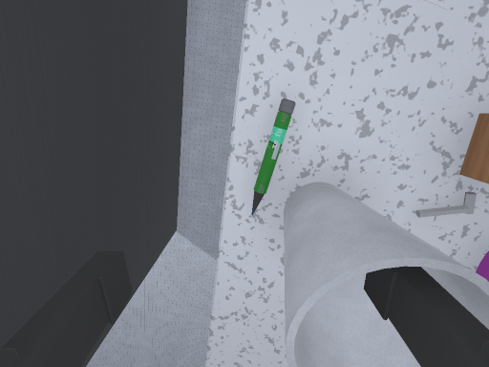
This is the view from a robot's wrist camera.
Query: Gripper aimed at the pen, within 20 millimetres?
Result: no
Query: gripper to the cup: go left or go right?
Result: right
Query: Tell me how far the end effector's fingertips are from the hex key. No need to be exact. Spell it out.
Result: one hundred seventy-seven millimetres
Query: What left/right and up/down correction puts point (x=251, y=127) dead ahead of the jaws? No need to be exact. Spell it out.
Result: four millimetres to the right; fifty-one millimetres up
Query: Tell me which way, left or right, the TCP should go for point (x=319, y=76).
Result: right
